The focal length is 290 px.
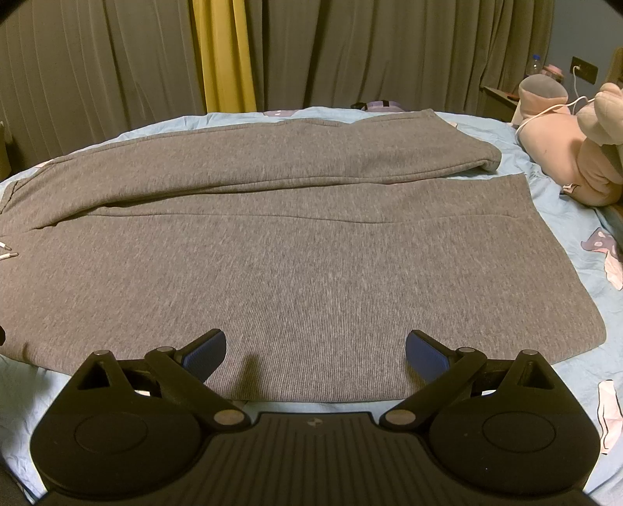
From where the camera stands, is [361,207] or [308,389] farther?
[361,207]

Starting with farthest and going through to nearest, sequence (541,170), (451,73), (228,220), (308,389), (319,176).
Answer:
1. (451,73)
2. (541,170)
3. (319,176)
4. (228,220)
5. (308,389)

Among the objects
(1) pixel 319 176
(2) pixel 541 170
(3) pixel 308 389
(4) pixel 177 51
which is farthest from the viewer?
(4) pixel 177 51

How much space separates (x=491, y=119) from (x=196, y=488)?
728 mm

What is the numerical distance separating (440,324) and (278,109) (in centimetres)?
119.5

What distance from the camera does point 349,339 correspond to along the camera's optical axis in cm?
19.9

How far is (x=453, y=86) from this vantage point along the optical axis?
1.017 metres

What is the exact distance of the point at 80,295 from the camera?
0.215 metres

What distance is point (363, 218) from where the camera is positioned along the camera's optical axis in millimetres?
288

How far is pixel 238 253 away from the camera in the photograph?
0.252 m

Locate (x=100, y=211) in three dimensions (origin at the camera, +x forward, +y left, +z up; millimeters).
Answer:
(298, 281, 71)

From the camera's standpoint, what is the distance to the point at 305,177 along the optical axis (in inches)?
12.69

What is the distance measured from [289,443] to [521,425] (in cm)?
5.1

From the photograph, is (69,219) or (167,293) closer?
(167,293)

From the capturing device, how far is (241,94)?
0.992 m

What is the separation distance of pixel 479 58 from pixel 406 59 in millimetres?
358

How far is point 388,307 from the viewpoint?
0.219 meters

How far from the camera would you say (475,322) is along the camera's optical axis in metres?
0.203

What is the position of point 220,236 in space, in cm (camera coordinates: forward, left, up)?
(26.6, 9.1, 2.8)

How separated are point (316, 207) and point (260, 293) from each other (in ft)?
0.386

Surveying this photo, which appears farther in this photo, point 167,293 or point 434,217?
point 434,217

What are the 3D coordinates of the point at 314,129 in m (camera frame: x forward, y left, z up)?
(0.440, 0.002, 0.224)

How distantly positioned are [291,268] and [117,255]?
18.5 centimetres
